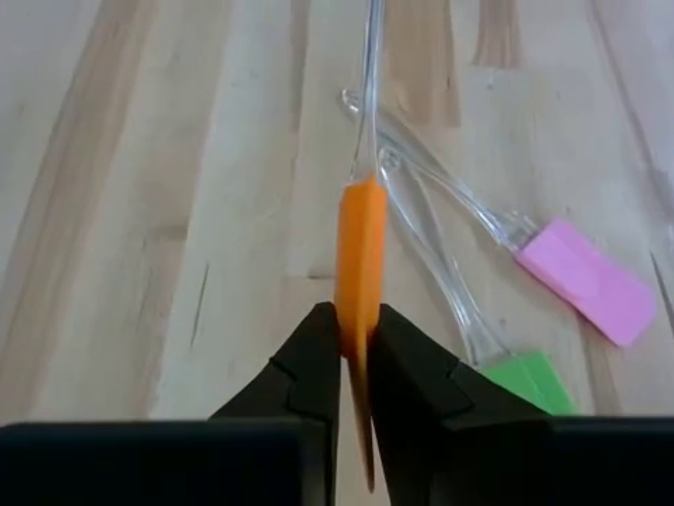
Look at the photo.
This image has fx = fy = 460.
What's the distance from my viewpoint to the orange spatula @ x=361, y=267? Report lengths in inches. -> 3.6in
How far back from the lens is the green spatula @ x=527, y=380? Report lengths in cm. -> 18.9cm
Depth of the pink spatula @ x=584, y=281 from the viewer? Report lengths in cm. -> 21.1cm
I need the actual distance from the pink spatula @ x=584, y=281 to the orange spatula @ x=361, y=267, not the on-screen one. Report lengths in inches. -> 6.3in
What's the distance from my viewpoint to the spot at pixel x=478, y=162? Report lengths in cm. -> 24.1cm
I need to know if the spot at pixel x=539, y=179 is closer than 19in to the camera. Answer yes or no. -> yes
